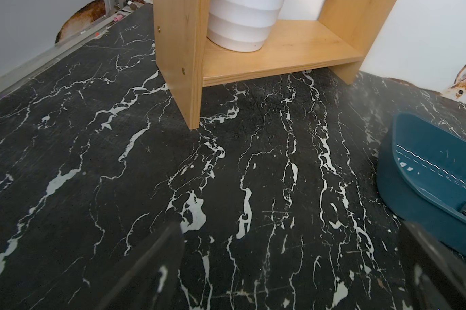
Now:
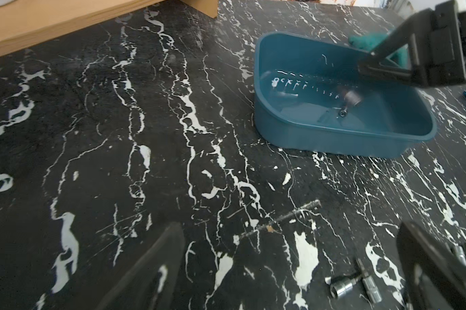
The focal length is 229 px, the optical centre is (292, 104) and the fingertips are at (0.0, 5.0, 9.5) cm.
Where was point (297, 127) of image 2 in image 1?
[424, 201]
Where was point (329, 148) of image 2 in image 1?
[446, 237]
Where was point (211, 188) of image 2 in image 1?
[336, 220]
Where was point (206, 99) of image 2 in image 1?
[338, 147]
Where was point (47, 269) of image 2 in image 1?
[235, 220]
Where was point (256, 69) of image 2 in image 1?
[393, 139]
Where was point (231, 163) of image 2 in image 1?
[353, 208]
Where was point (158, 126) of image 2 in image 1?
[304, 153]
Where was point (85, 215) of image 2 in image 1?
[257, 195]
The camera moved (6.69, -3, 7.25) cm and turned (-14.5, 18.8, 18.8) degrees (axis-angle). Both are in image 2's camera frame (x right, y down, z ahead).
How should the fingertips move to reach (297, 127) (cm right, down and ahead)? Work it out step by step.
In image 1: (424, 201)
Lens distortion: small
With the camera's turn undone = (424, 201) rotated by (14.5, -18.8, -18.8) degrees = (345, 103)
Shift in x = 345 - 297 = 48 px
Pixels from centre = 345 - 292 = 53 px
Depth = (focal length * move right - pixels from centre * move ahead) / shift = (229 * 6.69 - 53 * 7.25) / 48 = (1532.01 - 384.25) / 48 = 1147.76 / 48 = 23.9 cm
Right of the camera = (x - centre x) * depth / focal length = (297 - 292) * 23.9 / 229 = 0.5 cm
Down from the camera = (y - centre y) * depth / focal length = (127 - 104) * 23.9 / 229 = 2.4 cm
Offset = (right, down, depth) - fingertips = (0.5, 2.4, 23.9) - (0.0, 5.0, 9.5) = (0.5, -2.6, 14.4) cm
Between the fingers? no
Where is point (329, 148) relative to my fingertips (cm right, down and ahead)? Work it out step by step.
In image 1: (446, 237)
Lens distortion: small
With the camera's turn undone = (446, 237) rotated by (14.5, -18.8, -18.8) degrees = (365, 123)
Shift in x = 365 - 329 = 36 px
Pixels from centre = 365 - 292 = 73 px
Depth = (focal length * move right - pixels from centre * move ahead) / shift = (229 * 6.69 - 73 * 7.25) / 36 = (1532.01 - 529.25) / 36 = 1002.76 / 36 = 27.9 cm
Right of the camera ~ 4.5 cm
Down from the camera ~ 5.1 cm
Offset = (right, down, depth) - fingertips = (4.5, 5.1, 27.9) - (0.0, 5.0, 9.5) = (4.5, 0.1, 18.4) cm
Between the fingers? no
